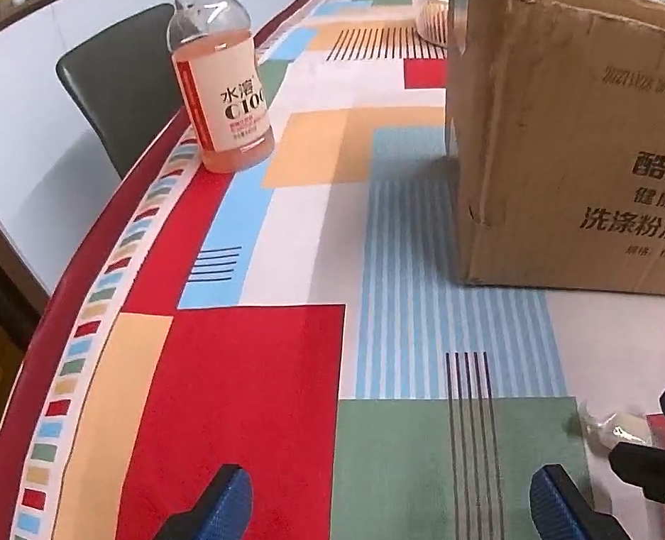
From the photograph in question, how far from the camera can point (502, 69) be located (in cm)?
13.6

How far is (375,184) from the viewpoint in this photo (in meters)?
0.30

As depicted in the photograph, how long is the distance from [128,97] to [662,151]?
2.559 ft

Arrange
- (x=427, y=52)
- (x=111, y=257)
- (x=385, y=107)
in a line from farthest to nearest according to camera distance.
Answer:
(x=427, y=52)
(x=385, y=107)
(x=111, y=257)

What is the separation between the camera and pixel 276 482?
16.6cm

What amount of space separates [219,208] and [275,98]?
0.19 m

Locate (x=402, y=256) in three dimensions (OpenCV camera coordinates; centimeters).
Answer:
(4.0, -0.8, 24.7)

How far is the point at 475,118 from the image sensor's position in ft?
0.53

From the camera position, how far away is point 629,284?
0.20 meters

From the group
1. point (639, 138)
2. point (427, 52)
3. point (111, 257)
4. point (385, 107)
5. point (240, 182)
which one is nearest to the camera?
point (639, 138)

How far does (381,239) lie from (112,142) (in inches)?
23.41

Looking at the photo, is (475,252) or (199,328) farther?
(199,328)

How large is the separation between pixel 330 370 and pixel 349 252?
79 millimetres

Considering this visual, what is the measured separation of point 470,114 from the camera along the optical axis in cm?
17.0

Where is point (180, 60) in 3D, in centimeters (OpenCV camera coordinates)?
(-11.2, -15.4, 27.7)

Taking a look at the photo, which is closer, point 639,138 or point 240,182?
point 639,138

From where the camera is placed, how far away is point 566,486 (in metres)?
0.09

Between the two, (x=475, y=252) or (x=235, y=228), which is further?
(x=235, y=228)

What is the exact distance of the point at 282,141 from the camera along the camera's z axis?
1.200 feet

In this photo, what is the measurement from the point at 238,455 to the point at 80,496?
89mm

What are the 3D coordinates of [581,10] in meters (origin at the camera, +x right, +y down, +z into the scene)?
(0.077, -0.093, 0.111)

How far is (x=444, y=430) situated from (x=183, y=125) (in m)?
0.40

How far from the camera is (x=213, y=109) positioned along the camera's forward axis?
0.30 meters
